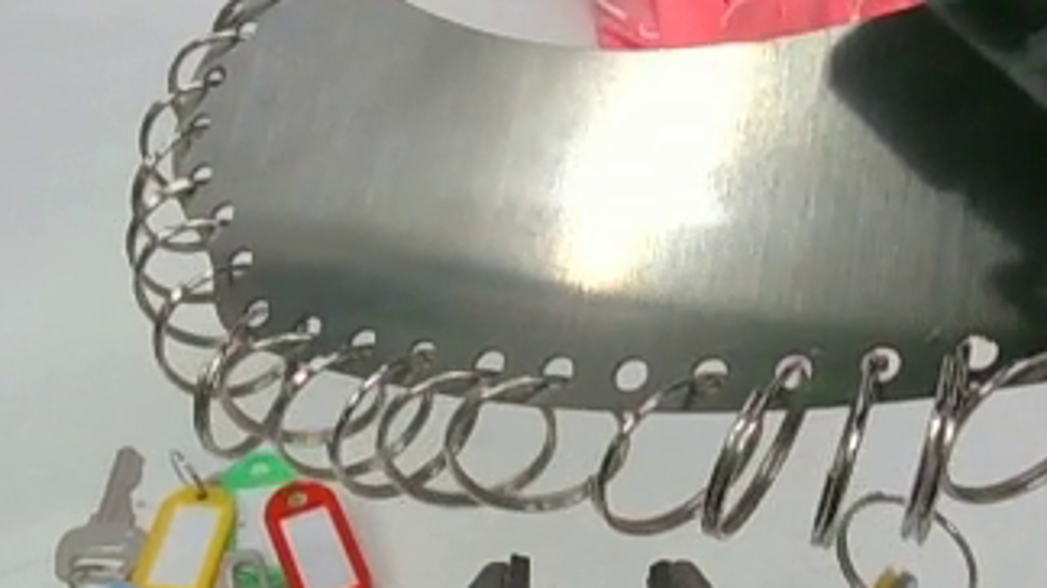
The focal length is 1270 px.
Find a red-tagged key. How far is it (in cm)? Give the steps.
Pixel: (324, 563)
Opposite edges: (281, 566), (353, 537)
Size in the image = √((353 - 281)² + (566 - 537)²) = 78 px
Physical size ≈ 2.1 cm
Depth = focal length · physical size / size in the image = 1270 · 2.1 / 78 = 34.2 cm
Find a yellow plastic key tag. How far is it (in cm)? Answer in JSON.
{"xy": [195, 525], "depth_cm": 36.2}
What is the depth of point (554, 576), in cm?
37.0
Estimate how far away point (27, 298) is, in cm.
43.5
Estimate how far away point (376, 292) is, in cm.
15.9
